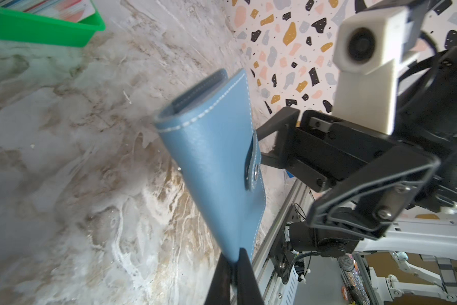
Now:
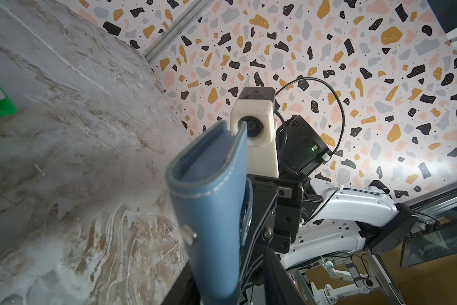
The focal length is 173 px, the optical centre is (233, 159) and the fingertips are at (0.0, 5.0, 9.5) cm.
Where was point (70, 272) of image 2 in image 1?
[153, 198]
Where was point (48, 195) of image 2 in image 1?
[134, 123]
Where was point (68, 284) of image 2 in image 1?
[152, 208]
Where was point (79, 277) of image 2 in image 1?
[160, 204]
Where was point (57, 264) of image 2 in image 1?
[143, 188]
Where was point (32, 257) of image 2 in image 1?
[125, 177]
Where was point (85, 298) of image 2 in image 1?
[165, 224]
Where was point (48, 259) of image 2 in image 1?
[136, 182]
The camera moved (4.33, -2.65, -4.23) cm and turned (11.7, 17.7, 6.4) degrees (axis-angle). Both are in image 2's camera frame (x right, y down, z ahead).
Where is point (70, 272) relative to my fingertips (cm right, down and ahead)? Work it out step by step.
Match in image 1: (153, 198)
Lens distortion: small
Corrected for the turn = (153, 198) rotated by (-11.7, -17.7, -6.4) degrees = (72, 268)
Shift in y = 268 - 272 = -4 px, too small to triangulate
Estimated depth ≈ 20.4 cm
Right of the camera ≈ -19.3 cm
Down from the camera ≈ 12.4 cm
Offset = (right, down, depth) - fingertips = (-19.3, 12.4, 20.4) - (0.0, 5.0, 9.5) = (-19.3, 7.4, 10.9) cm
Would the fingertips close on that exact spot? no
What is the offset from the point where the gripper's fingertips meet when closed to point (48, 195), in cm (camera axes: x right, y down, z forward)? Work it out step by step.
Match in image 1: (134, 123)
Lens distortion: small, but non-square pixels can throw off triangulation
Estimated depth ≈ 22.1 cm
Right of the camera ≈ -23.7 cm
Down from the camera ≈ 4.2 cm
Offset = (right, down, depth) - fingertips = (-23.7, 4.2, 22.1) - (0.0, 5.0, 9.5) = (-23.7, -0.8, 12.6) cm
Would the fingertips close on that exact spot? no
